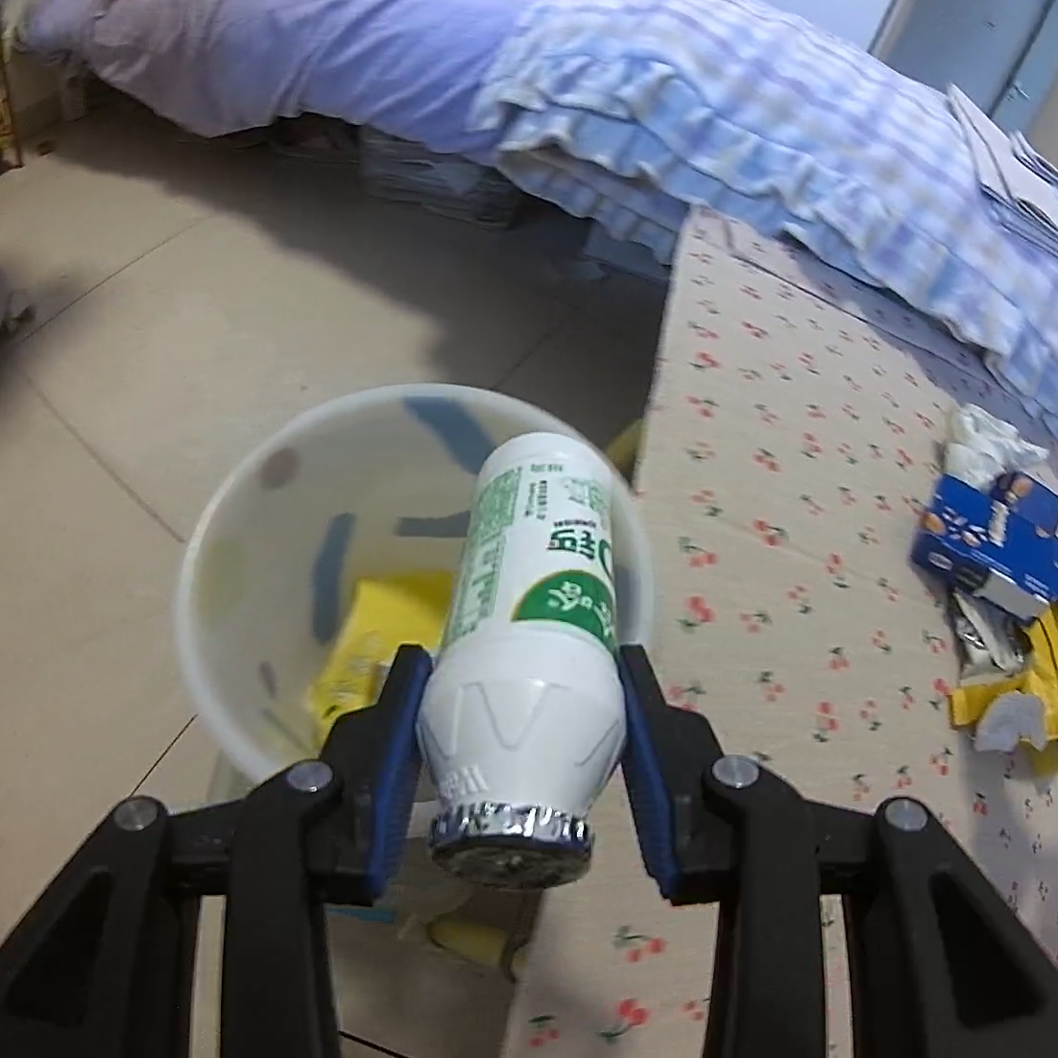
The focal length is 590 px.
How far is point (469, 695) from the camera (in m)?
0.089
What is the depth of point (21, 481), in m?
0.492
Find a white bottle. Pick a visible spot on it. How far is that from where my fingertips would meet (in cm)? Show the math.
Where the fingertips would meet: at (519, 669), depth: about 13.1 cm
White bottle: at (519, 728), depth: about 8.4 cm
Ahead = object depth - fingertip depth = 8.4 - 13.1 = -4.7 cm
Right of the fingertips: about 0.0 cm
Down from the fingertips: about -0.3 cm
Total distance = sqrt(ahead^2 + right^2 + down^2) = sqrt((-4.7)^2 + 0.0^2 + (-0.3)^2) = 4.7 cm
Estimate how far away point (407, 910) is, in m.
0.298
